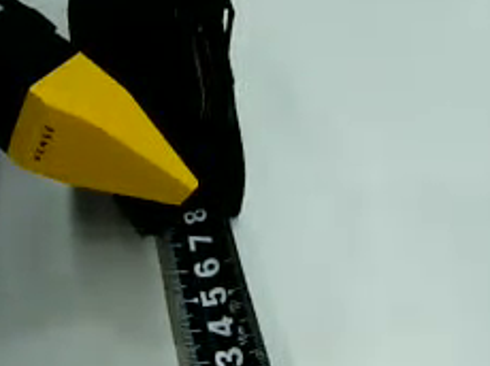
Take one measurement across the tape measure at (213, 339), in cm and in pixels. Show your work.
True span ≈ 2.3 cm
Opposite edges: (179, 350), (257, 327)
Apparent span = √((257 − 179)² + (350 − 327)²) = 81 px
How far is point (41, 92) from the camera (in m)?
0.102
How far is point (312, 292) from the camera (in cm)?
14.7
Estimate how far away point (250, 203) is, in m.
0.166
